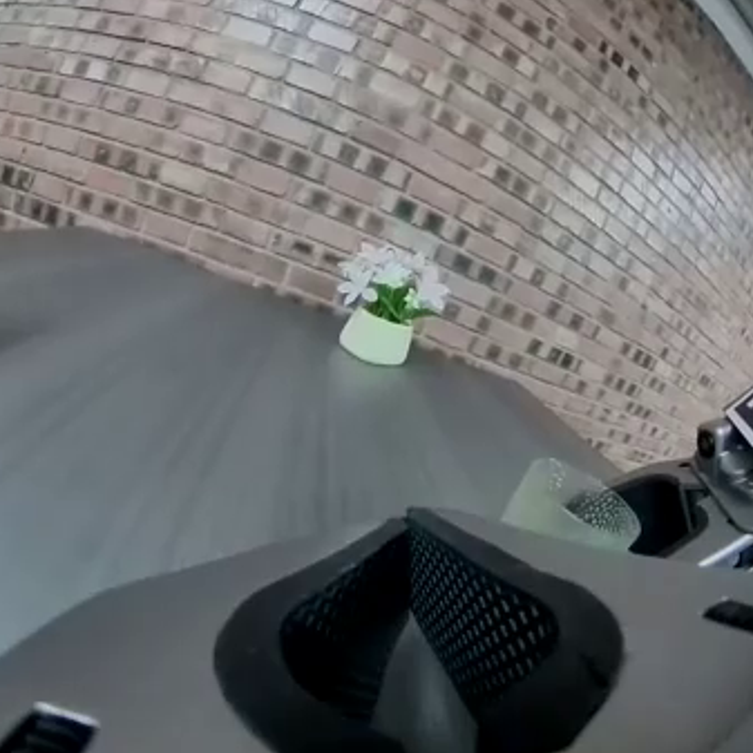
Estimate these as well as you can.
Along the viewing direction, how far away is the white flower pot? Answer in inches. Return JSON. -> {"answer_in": 22.2}
